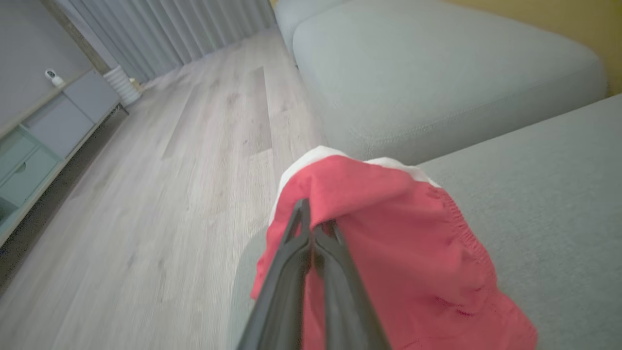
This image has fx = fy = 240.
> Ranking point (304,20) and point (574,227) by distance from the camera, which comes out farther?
Point (304,20).
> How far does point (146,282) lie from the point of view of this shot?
About 85.1 cm.
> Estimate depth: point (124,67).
About 294.8 cm.
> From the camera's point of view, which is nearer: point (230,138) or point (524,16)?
Point (524,16).
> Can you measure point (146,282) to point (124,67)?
About 333.5 cm.
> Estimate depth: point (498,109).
About 43.4 cm.
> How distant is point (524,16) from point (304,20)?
About 99.1 cm.
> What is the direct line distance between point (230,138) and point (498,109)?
About 122.7 cm.
